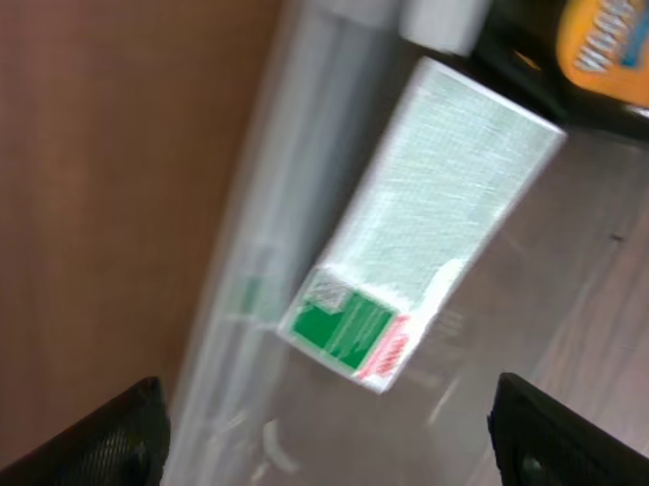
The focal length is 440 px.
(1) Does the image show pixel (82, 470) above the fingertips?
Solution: no
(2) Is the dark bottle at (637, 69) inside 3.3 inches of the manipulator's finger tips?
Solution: no
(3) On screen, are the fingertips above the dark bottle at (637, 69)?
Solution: no
